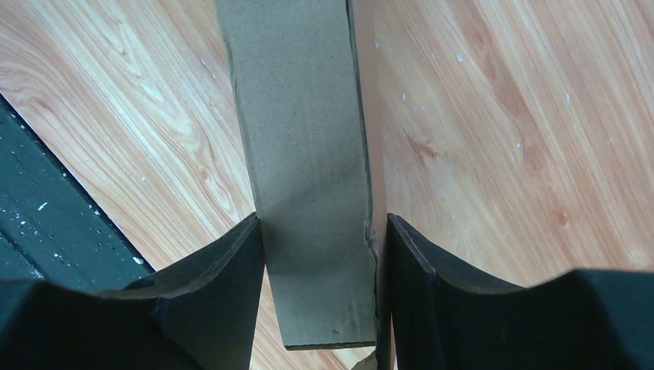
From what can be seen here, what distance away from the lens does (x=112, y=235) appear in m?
0.229

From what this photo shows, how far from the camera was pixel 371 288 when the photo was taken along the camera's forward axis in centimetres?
13.2

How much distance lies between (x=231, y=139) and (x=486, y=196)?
174 millimetres

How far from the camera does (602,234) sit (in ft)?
0.763

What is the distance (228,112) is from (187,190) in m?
0.060

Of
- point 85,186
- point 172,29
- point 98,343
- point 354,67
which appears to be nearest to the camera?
point 98,343

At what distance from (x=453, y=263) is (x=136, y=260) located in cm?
22.5

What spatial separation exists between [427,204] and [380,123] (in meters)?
0.064

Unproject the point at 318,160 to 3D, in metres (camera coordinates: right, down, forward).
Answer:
(-0.003, -0.009, 0.119)

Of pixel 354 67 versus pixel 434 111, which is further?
pixel 434 111

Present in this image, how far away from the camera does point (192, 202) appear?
0.224 m

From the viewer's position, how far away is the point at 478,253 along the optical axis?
0.236 meters

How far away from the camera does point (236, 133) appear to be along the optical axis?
0.699 ft

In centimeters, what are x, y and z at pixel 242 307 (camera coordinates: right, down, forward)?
(-2.7, 3.9, 10.6)

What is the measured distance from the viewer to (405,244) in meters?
0.105

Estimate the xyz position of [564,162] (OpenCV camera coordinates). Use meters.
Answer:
(0.157, -0.015, 0.219)

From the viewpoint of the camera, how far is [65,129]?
21.1 cm

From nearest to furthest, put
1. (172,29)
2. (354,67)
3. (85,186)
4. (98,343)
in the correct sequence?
(98,343) → (354,67) → (172,29) → (85,186)

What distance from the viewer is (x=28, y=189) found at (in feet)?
0.717

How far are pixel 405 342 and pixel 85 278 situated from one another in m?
0.236

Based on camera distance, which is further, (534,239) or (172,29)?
(534,239)
